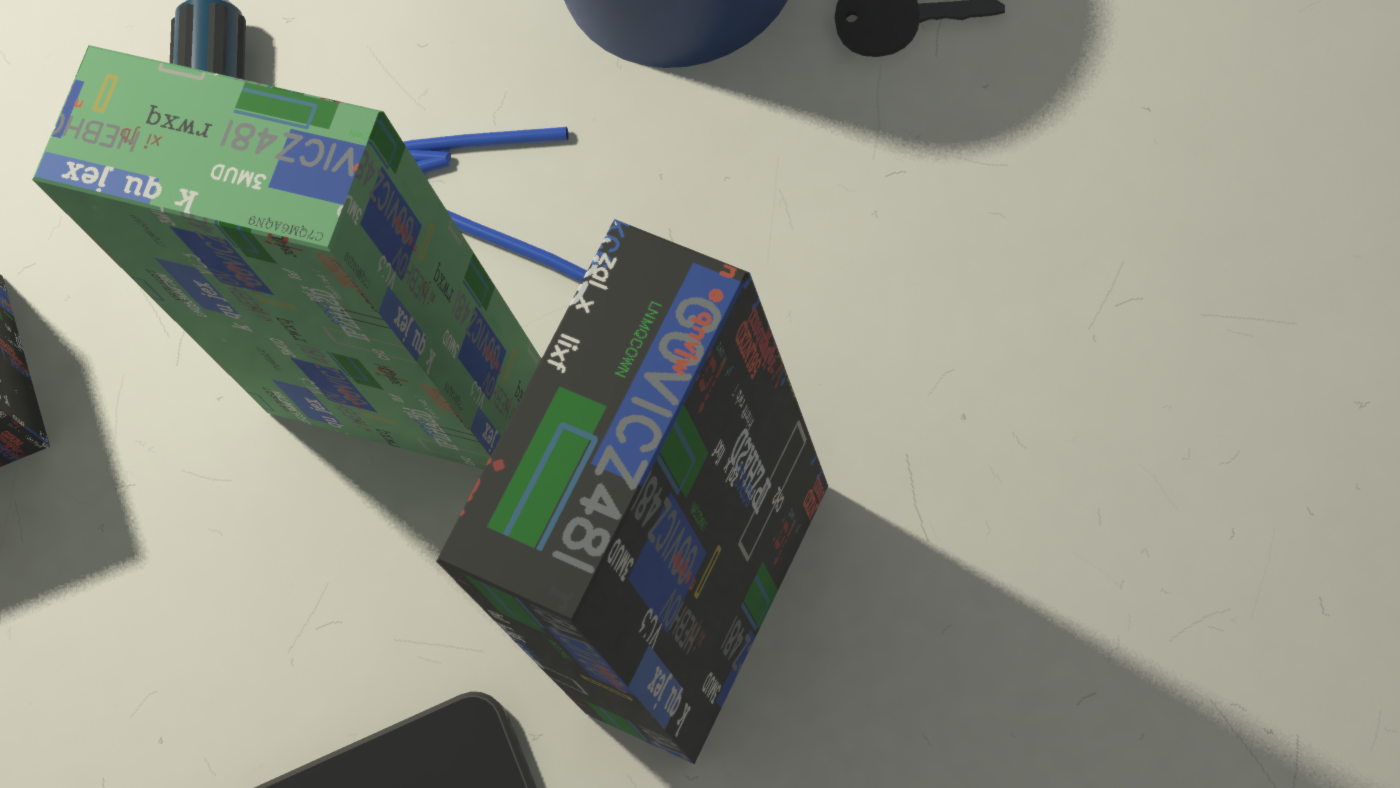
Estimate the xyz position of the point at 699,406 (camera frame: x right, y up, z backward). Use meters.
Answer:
(0.000, -0.003, -0.563)

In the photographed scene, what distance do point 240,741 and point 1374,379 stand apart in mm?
353

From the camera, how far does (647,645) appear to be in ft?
1.971

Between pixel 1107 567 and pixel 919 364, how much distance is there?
8.4cm

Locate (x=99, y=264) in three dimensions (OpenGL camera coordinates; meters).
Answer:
(-0.196, 0.042, -0.782)

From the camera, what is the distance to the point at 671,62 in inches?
30.29

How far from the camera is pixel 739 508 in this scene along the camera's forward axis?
0.632 metres

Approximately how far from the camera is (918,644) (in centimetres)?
69.7

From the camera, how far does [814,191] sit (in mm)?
750

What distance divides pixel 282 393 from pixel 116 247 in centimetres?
10.9

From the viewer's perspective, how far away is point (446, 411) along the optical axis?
2.235ft

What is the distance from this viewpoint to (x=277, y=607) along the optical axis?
73.3 cm

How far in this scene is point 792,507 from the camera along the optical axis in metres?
0.685

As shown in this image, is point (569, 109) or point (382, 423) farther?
point (569, 109)

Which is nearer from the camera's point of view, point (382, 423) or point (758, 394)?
point (758, 394)

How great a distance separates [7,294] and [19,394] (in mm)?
46

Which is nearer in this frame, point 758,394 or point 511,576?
point 511,576
